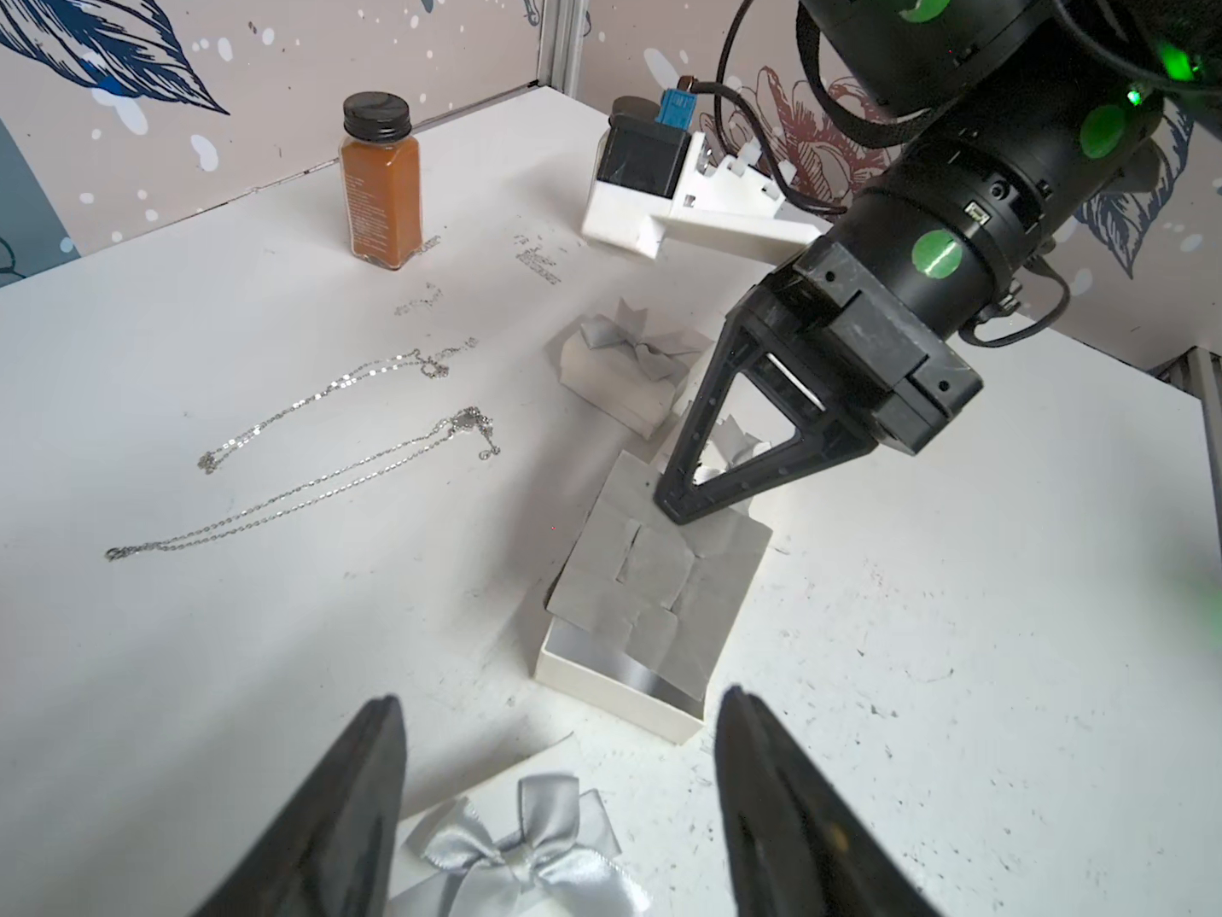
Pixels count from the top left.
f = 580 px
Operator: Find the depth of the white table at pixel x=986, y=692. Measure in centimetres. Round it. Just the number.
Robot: 29
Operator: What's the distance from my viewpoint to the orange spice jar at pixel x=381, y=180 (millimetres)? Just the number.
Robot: 386
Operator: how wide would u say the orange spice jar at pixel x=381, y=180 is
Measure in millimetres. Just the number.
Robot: 52
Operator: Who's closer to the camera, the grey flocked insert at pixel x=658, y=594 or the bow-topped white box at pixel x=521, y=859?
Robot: bow-topped white box
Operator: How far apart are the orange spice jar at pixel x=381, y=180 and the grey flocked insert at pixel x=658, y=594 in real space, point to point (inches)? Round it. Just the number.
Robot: 12
